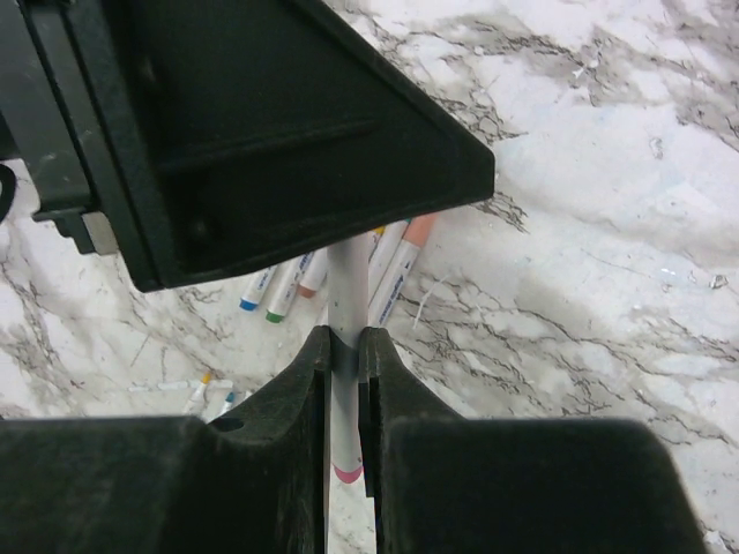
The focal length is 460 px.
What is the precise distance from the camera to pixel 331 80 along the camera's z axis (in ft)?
0.315

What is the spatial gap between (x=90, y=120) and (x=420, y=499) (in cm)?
8.2

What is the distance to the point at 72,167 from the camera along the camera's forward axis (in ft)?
0.285

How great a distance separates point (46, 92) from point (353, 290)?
8.6cm

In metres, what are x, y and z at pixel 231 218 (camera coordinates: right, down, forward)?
(-0.031, -0.013, 0.101)

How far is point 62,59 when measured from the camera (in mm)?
74

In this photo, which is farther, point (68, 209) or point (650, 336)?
point (650, 336)

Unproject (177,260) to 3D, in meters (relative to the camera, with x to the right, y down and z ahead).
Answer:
(-0.038, -0.004, 0.090)

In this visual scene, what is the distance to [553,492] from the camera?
1.23 inches

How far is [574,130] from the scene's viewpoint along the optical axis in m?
0.260

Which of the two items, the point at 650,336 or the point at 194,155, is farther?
the point at 650,336

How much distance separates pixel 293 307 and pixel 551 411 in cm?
17.1

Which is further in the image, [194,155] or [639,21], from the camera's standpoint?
[639,21]

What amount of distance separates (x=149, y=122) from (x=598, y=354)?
248 millimetres

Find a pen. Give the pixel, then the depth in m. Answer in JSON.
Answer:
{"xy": [345, 289], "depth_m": 0.137}

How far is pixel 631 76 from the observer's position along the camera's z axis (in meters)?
0.253

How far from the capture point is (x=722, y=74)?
0.241m

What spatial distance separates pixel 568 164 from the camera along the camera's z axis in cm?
26.0
